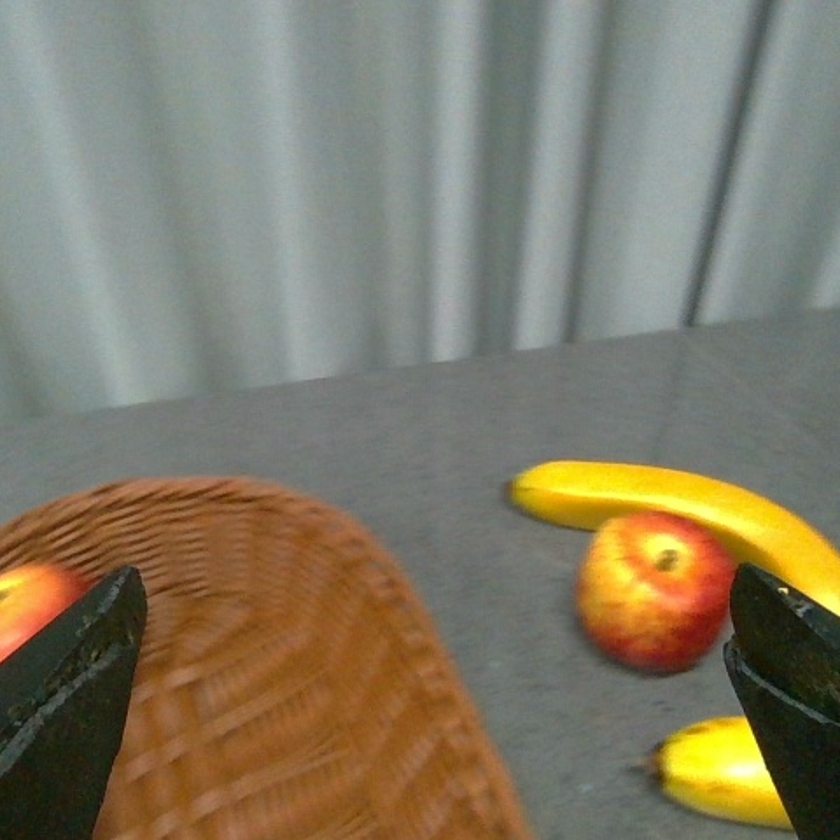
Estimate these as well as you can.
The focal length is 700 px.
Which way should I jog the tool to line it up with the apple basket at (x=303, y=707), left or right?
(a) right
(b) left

(b)

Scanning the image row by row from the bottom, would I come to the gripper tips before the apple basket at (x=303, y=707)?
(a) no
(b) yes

(a)

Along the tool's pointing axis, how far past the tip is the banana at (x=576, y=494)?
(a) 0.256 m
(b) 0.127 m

(a)

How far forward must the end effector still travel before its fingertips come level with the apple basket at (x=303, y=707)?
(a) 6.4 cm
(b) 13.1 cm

(b)

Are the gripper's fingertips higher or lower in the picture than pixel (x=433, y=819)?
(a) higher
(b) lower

(a)

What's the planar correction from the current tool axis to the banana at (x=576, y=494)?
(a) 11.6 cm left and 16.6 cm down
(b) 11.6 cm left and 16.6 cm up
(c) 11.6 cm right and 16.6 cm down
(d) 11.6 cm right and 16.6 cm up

(c)

